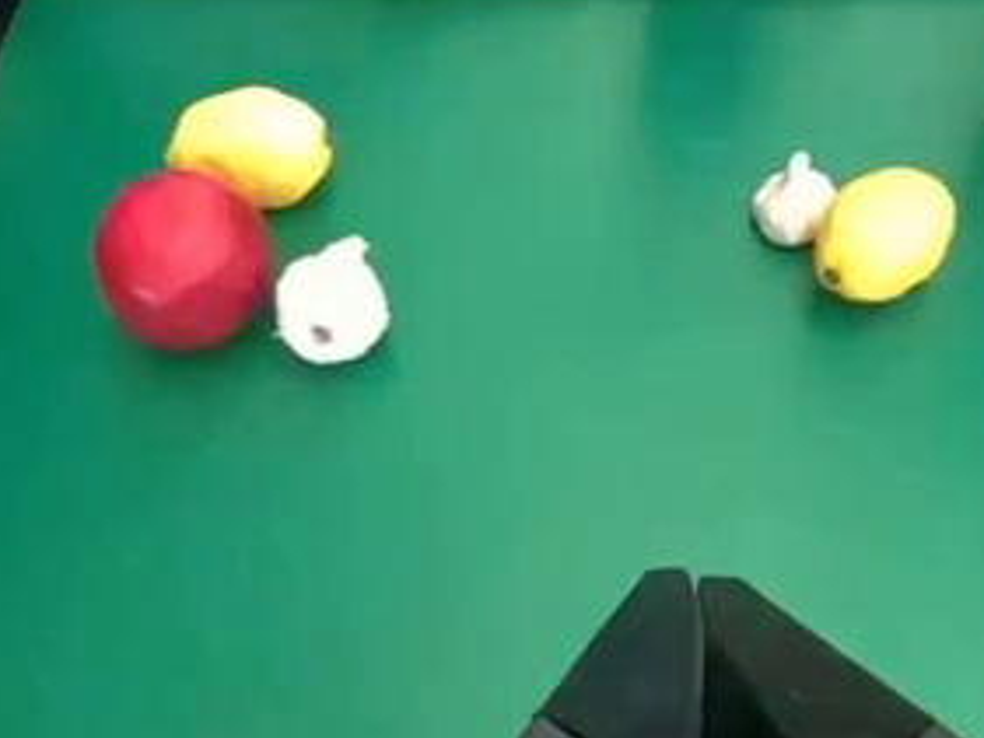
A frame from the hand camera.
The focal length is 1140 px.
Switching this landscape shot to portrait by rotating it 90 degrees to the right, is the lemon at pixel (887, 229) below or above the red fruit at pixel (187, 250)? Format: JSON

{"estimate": "below"}

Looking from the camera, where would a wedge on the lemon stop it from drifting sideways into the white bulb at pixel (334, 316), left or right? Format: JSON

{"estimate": "left"}

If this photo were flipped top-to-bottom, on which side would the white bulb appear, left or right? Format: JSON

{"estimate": "left"}

